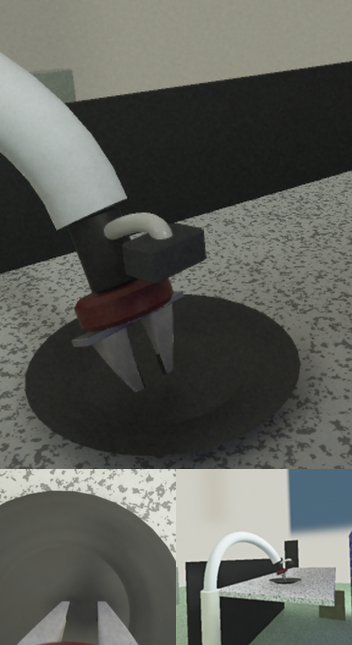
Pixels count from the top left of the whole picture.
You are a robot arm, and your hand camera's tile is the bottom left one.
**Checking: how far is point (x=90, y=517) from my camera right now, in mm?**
115 mm

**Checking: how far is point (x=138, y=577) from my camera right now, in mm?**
114 mm

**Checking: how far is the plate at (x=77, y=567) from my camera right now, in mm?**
123 mm

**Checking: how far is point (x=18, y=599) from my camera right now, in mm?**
124 mm

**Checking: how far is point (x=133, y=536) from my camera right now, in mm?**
111 mm

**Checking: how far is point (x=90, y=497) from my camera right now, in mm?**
111 mm

